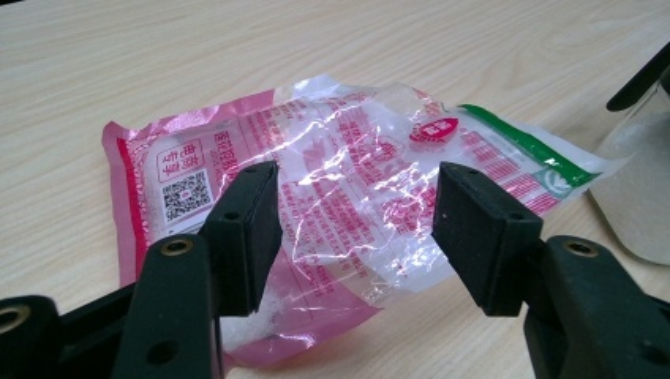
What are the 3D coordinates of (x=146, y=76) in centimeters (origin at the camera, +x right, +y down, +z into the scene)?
(-14.4, -8.7, 26.0)

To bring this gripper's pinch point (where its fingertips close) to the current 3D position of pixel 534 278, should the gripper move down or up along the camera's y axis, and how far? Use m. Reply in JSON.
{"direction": "down", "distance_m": 0.017}

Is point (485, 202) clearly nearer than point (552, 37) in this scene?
Yes

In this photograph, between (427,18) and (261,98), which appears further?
(427,18)

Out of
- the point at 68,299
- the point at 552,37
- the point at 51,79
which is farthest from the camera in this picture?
the point at 552,37

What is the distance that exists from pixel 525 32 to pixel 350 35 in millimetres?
166

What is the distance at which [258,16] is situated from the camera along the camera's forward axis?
1.051 ft

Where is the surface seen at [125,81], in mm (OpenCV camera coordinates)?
(-158, -82, 257)

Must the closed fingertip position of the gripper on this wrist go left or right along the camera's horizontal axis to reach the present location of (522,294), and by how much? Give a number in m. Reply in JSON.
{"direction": "right", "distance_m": 0.034}

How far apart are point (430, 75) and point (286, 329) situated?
8.70 inches

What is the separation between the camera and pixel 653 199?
0.168m

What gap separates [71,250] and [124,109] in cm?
10.9

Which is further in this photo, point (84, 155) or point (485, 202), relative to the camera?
point (84, 155)

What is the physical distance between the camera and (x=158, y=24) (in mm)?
307

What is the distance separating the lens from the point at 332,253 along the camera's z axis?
0.512 feet

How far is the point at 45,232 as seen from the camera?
0.585 feet

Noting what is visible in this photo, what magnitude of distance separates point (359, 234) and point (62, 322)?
0.115 meters

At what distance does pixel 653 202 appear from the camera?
0.551 ft

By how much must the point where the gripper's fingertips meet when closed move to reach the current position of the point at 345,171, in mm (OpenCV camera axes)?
(-4, -12, 70)

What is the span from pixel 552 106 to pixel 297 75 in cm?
19.3

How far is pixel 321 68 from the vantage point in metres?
0.273

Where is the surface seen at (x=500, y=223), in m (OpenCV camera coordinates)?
(0.037, 0.008, 0.076)

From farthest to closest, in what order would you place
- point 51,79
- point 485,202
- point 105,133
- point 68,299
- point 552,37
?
point 552,37
point 51,79
point 105,133
point 68,299
point 485,202

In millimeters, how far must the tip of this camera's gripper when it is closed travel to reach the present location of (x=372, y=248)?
51

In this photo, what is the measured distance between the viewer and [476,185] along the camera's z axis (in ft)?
0.300

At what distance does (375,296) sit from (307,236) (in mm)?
41

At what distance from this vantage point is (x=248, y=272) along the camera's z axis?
80mm
